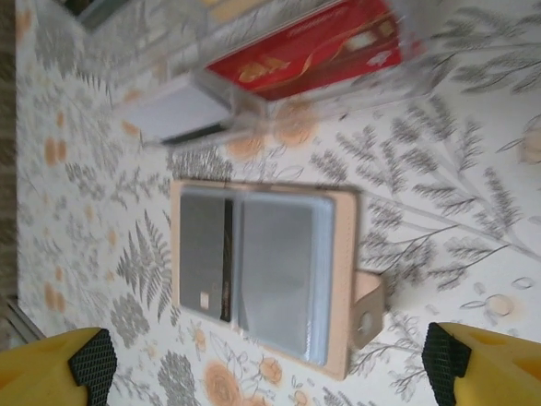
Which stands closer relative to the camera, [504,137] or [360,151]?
[504,137]

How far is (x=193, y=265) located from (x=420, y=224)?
0.541 ft

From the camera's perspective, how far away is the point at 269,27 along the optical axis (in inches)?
8.84

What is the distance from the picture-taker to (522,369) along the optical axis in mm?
66

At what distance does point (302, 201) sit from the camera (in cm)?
20.6

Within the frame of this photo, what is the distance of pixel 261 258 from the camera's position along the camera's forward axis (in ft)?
0.741

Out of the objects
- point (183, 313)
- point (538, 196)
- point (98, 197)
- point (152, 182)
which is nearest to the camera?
point (538, 196)

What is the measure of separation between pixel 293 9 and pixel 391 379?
0.697ft

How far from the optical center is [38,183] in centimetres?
50.7

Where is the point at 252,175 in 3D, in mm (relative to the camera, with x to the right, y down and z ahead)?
(-12, -18, 239)

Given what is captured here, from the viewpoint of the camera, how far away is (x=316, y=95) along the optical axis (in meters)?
0.204

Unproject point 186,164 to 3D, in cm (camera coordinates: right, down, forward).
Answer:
(-6.7, -3.0, 28.5)

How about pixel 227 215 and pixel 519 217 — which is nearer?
pixel 519 217

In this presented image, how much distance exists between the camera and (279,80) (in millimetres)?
193

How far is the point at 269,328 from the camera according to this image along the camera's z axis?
22.4cm

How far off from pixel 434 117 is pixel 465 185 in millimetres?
34

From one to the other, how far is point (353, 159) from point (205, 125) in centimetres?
10.0

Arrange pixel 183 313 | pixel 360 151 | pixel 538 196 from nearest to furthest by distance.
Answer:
pixel 538 196, pixel 360 151, pixel 183 313

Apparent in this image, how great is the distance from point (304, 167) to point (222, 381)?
0.175m

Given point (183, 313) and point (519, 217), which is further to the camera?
point (183, 313)

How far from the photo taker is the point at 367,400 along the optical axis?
194mm

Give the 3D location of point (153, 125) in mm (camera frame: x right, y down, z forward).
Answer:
(-82, -54, 250)

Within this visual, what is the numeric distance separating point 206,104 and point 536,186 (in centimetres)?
16.7
